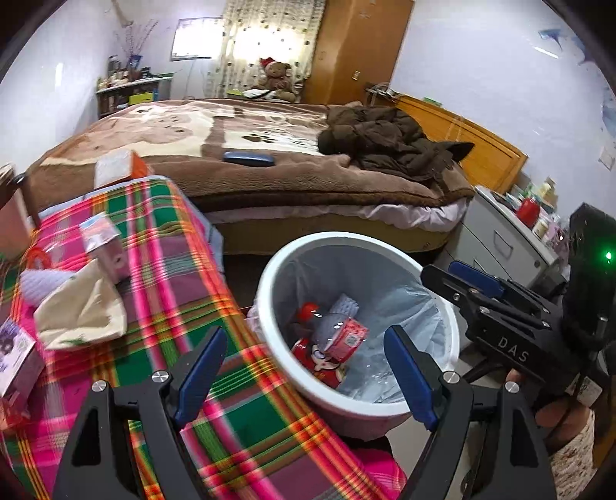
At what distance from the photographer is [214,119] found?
2.966 ft

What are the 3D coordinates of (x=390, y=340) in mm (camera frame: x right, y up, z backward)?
(40, -35, -103)

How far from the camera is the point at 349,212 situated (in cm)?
62.3

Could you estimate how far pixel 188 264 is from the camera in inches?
9.01

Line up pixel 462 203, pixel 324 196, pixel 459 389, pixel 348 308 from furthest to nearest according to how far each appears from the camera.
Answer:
pixel 462 203 → pixel 324 196 → pixel 348 308 → pixel 459 389

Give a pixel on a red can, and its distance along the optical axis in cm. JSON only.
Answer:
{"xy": [319, 362], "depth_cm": 30.2}

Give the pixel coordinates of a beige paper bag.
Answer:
[84,307]

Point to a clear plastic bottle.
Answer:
(339, 330)

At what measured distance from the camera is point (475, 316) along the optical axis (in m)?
0.10

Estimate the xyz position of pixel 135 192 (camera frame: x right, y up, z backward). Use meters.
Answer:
(-0.262, 0.114, -0.285)

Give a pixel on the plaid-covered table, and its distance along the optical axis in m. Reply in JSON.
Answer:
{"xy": [173, 269], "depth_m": 0.218}

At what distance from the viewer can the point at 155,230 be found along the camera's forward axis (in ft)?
0.82

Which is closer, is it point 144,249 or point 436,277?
point 436,277

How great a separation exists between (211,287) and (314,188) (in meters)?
0.42

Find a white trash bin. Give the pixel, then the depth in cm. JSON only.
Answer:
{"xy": [269, 277], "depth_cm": 23.8}

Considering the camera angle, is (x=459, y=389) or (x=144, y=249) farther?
(x=144, y=249)

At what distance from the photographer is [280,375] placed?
0.18 meters

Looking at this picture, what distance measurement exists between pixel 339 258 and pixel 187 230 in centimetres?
20.8

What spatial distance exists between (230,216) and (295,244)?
29.9 cm

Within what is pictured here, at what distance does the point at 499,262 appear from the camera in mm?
610

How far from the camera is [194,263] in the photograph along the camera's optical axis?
0.760 ft

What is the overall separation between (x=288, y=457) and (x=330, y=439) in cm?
3.6

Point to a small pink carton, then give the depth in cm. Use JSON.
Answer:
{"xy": [107, 246], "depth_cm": 15.7}
